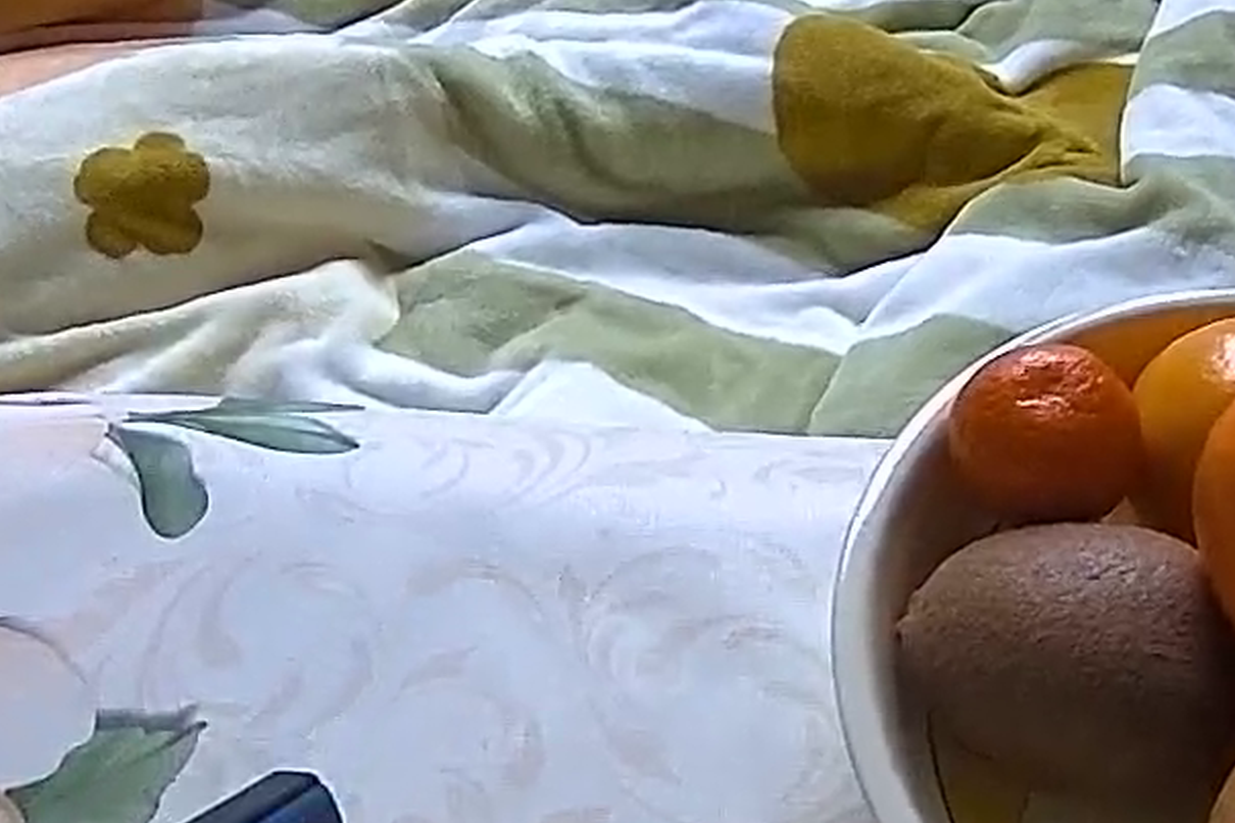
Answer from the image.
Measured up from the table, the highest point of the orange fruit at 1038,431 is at 5.2 centimetres.
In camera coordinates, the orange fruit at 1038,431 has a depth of 28.3 centimetres.
